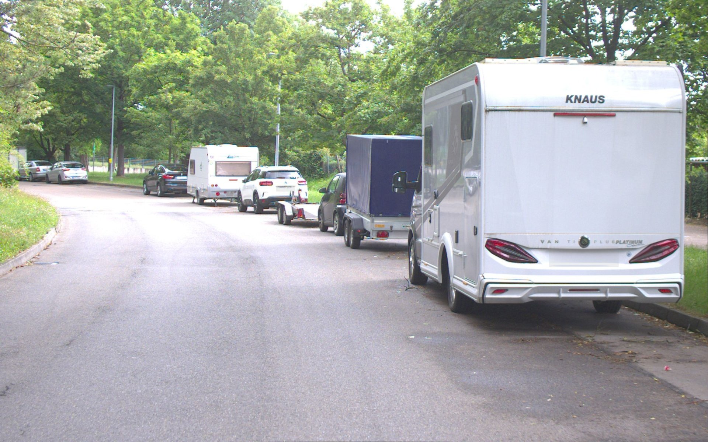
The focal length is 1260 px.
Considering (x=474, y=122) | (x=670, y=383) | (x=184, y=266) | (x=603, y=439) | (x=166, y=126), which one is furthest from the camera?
(x=166, y=126)

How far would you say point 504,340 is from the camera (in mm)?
12378

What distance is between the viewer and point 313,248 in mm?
25768

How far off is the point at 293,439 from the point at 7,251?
14.9 meters

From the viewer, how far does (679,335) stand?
13.0 metres

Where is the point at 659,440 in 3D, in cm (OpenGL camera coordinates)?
(187, -136, -770)

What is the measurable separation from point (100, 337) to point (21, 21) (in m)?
18.0

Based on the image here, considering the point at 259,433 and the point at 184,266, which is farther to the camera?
the point at 184,266

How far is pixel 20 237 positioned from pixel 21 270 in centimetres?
393

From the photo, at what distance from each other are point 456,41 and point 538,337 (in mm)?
14676

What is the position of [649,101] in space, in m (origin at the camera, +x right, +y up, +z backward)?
(3.03, 1.16, -12.84)

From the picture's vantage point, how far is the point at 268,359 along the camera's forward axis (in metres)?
10.8

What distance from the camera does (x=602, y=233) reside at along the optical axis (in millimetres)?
12796

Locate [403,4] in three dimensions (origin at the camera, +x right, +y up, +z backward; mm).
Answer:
(1973, 7999, -47939)

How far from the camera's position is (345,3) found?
45317mm

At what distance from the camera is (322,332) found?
12.8 metres

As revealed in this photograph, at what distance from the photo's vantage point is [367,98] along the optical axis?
4090 cm

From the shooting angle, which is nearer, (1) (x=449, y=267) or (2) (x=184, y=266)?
(1) (x=449, y=267)

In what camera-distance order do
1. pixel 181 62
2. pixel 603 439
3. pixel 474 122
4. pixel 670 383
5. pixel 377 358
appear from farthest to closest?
pixel 181 62
pixel 474 122
pixel 377 358
pixel 670 383
pixel 603 439

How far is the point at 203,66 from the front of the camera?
68933mm

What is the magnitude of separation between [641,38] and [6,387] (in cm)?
1950

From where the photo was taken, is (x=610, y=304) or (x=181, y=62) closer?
(x=610, y=304)

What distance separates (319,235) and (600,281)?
57.8 ft
